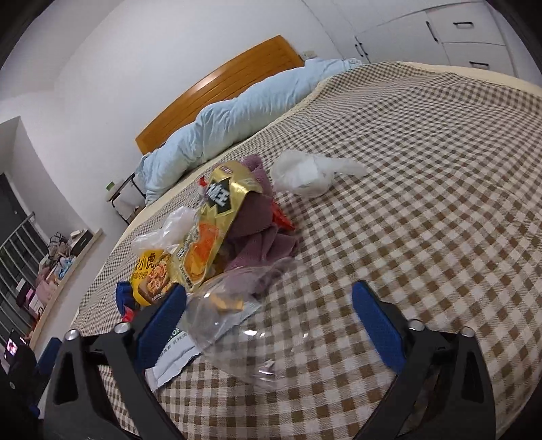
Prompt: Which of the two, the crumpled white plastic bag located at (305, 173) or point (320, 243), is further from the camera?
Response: My answer is the crumpled white plastic bag located at (305, 173).

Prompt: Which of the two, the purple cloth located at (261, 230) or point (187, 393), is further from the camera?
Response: My answer is the purple cloth located at (261, 230).

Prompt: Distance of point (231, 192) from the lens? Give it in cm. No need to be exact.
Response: I'd say 16 centimetres.

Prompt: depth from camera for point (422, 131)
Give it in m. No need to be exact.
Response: It's roughly 0.18 metres from the lens.

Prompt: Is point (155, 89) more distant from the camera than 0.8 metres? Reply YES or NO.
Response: YES

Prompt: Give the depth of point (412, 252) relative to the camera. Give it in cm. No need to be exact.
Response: About 10 centimetres from the camera.

